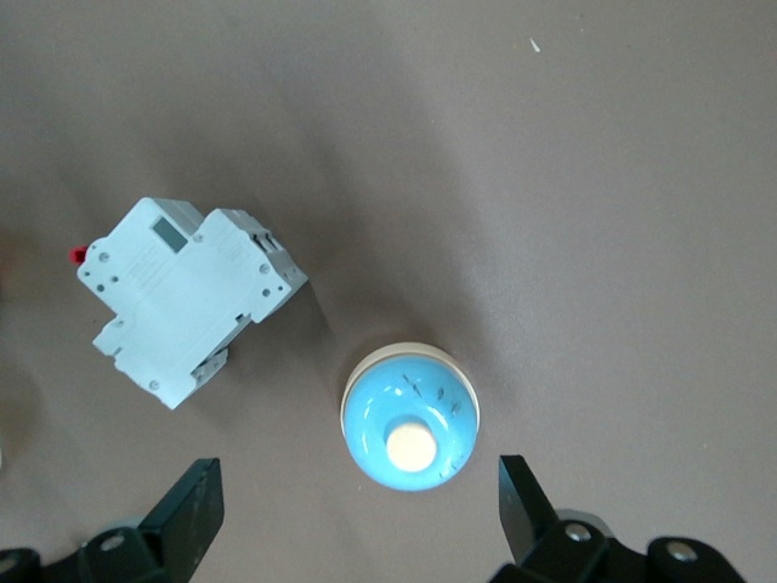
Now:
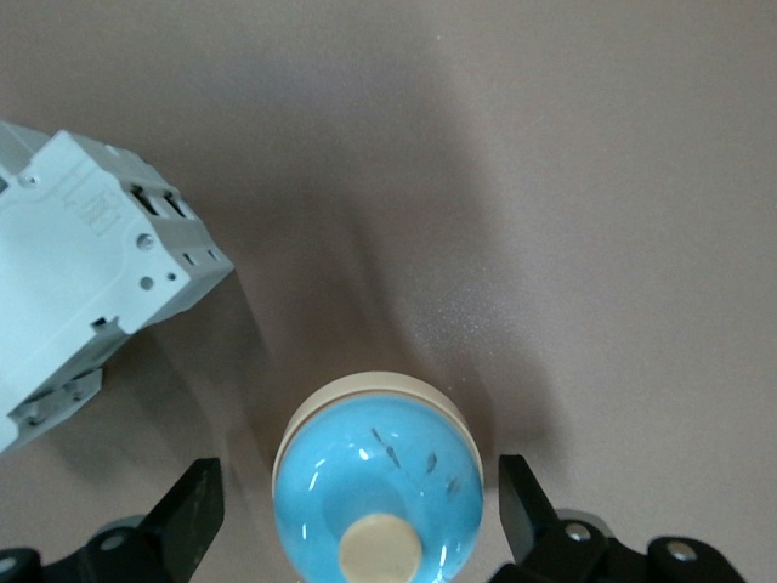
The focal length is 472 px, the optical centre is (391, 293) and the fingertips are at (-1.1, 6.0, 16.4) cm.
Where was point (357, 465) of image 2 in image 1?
[394, 397]
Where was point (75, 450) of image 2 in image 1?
[214, 401]
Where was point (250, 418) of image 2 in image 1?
[322, 376]
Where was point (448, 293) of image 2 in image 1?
[447, 283]
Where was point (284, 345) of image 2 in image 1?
[343, 327]
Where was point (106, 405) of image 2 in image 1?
[231, 371]
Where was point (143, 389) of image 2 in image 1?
[254, 360]
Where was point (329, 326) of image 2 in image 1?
[371, 312]
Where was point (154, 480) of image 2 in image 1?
[264, 419]
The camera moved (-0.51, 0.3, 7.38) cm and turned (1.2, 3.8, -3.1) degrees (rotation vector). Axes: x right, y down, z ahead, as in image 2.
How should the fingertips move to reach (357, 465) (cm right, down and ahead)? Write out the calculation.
Same point in image 1: (394, 397)
Lens distortion: small
Corrected for the turn = (394, 397) rotated by (-1.2, -3.8, 3.1) degrees = (357, 407)
Shift in y = 407 − 465 = -58 px
Pixels from centre = 407 − 293 = 114 px
Depth = (focal length × move down − pixels from centre × move ahead) / shift = (472 × 0.3 − 114 × 7.38) / (-58) = (141.6 − 841.32) / (-58) = -699.72 / (-58) = 12.1 cm
Right of the camera = (x − centre x) × depth / focal length = (357 − 391) × 12.1 / 472 = -0.9 cm
Down from the camera = (y − centre y) × depth / focal length = (465 − 293) × 12.1 / 472 = 4.4 cm
From the fingertips = (right, down, depth) − fingertips = (-0.9, 4.4, 12.1) − (-1.1, 6.0, 16.4) = (0.2, -1.6, -4.3) cm
Would closing now pinch that exact spot? no
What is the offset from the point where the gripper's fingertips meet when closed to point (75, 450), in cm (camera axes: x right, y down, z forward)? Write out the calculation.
Same point in image 1: (214, 401)
Lens distortion: small
Corrected for the turn = (214, 401) rotated by (-1.2, -3.8, 3.1) degrees = (170, 404)
Shift in x = 170 − 75 = 95 px
Pixels from centre = 170 − 391 = -221 px
Depth = (focal length × move right − pixels from centre × move ahead) / shift = (472 × (-0.51) − (-221) × 7.38) / 95 = (-240.72 − (-1630.98)) / 95 = 1390.26 / 95 = 14.6 cm
Right of the camera = (x − centre x) × depth / focal length = (75 − 391) × 14.6 / 472 = -9.8 cm
Down from the camera = (y − centre y) × depth / focal length = (450 − 293) × 14.6 / 472 = 4.9 cm
From the fingertips = (right, down, depth) − fingertips = (-9.8, 4.9, 14.6) − (-1.1, 6.0, 16.4) = (-8.7, -1.1, -1.8) cm
Would closing now pinch that exact spot? no
